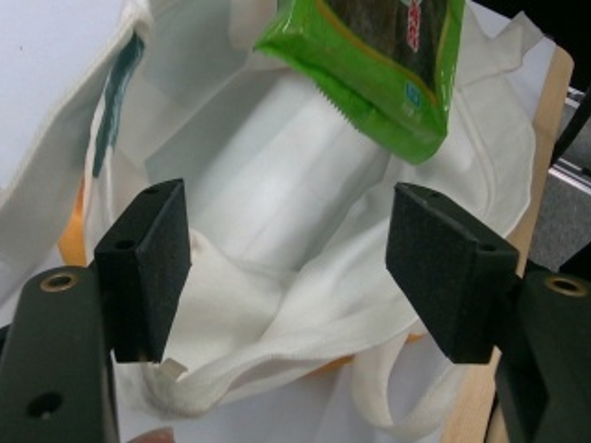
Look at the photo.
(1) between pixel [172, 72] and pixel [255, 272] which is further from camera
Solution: Pixel [172, 72]
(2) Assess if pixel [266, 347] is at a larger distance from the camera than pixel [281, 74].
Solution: No
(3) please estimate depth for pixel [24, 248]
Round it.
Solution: 13 cm
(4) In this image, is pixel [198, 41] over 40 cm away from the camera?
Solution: No
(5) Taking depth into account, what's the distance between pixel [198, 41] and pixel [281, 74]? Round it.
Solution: 9 cm
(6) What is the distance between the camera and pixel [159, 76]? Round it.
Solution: 23 cm
